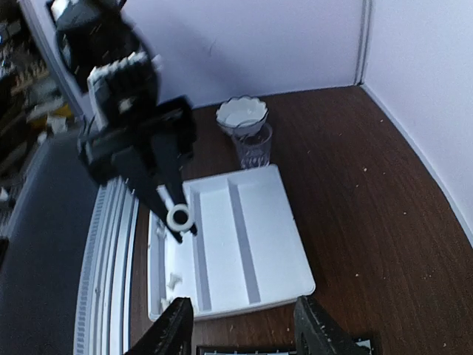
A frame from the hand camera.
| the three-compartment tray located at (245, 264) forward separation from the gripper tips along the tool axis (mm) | 266 |
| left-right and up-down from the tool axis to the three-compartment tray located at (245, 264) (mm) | 7 right, 228 down |
